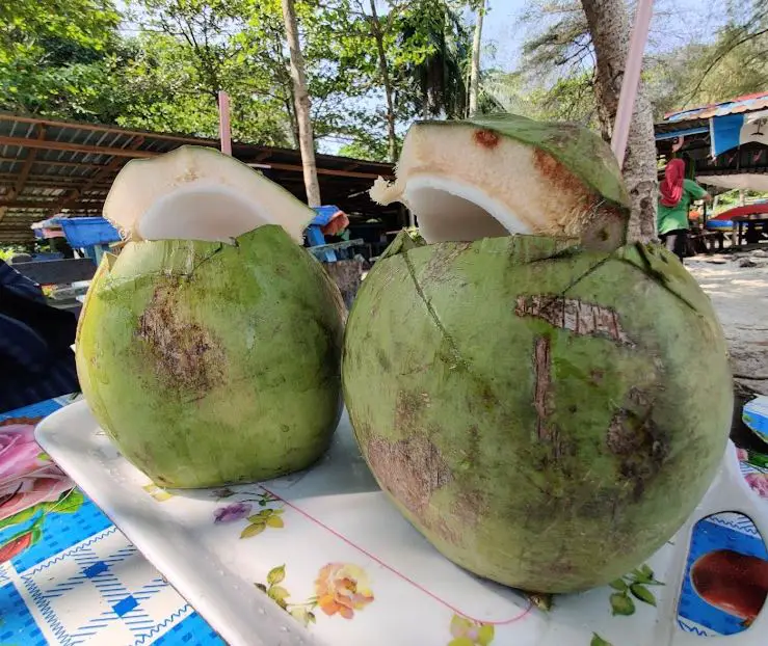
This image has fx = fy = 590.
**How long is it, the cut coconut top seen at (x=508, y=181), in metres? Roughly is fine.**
Looks like 0.12 metres.

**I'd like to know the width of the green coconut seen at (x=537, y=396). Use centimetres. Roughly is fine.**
Around 18 centimetres, I'd say.

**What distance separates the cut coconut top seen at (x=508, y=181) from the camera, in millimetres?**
Depth: 280 millimetres.

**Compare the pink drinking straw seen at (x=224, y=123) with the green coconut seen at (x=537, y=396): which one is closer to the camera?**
The green coconut is closer to the camera.

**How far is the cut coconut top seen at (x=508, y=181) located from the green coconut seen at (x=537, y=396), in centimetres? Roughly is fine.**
About 10 centimetres, straight-line.

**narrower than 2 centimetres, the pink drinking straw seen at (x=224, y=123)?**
yes

